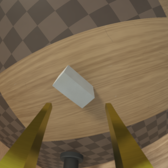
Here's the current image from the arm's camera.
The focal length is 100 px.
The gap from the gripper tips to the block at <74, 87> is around 0.03 m.
